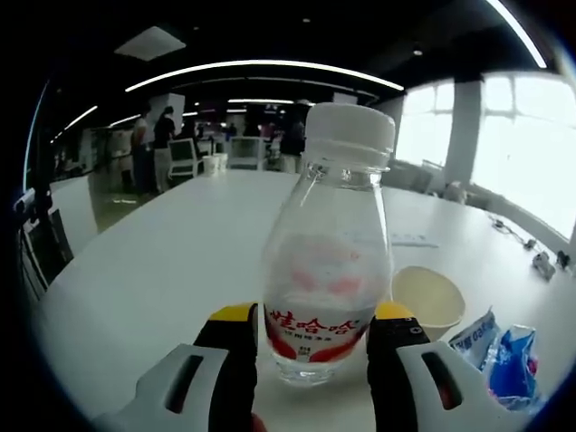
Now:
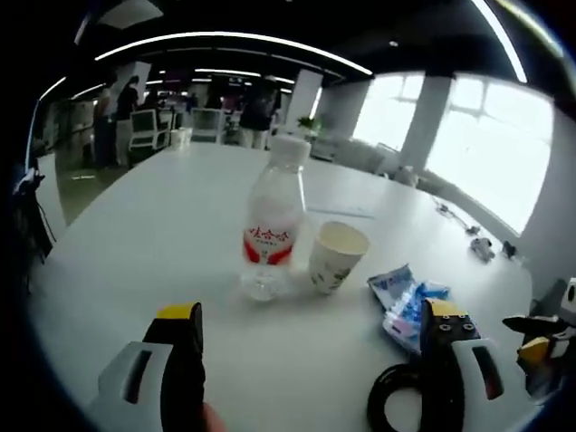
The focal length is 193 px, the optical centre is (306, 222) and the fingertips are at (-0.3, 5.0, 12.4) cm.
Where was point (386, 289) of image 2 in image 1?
[470, 347]
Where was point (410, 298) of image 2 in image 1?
[496, 354]
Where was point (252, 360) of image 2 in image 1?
out of view
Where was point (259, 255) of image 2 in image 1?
[295, 351]
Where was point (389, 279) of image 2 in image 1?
[473, 333]
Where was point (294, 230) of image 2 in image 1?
[369, 309]
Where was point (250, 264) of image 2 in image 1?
[280, 356]
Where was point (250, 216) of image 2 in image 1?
[271, 284]
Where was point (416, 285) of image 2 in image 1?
[501, 334]
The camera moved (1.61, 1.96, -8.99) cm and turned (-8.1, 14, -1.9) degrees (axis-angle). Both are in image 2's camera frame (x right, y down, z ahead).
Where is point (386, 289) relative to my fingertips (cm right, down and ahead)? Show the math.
In image 1: (470, 347)
Lens distortion: too large to triangulate
Depth by eye ≈ 26.5 cm
Right of the camera ≈ 12.3 cm
Down from the camera ≈ 10.2 cm
From the fingertips = (right, down, depth) − fingertips = (12.3, 10.2, 26.5) − (-0.3, 5.0, 12.4) = (12.6, 5.2, 14.1) cm
Between the fingers? no
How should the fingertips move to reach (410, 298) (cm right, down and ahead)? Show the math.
In image 1: (496, 354)
Lens distortion: too large to triangulate
Depth by eye ≈ 24.3 cm
Right of the camera ≈ 15.7 cm
Down from the camera ≈ 11.4 cm
From the fingertips = (right, down, depth) − fingertips = (15.7, 11.4, 24.3) − (-0.3, 5.0, 12.4) = (16.0, 6.4, 11.9) cm
Between the fingers? no
